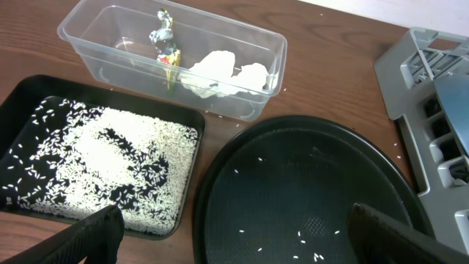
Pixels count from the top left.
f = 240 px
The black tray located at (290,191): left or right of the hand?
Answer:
Right
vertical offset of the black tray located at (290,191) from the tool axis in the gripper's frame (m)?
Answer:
0.173 metres down
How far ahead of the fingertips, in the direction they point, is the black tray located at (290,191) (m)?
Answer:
Around 0.221 metres
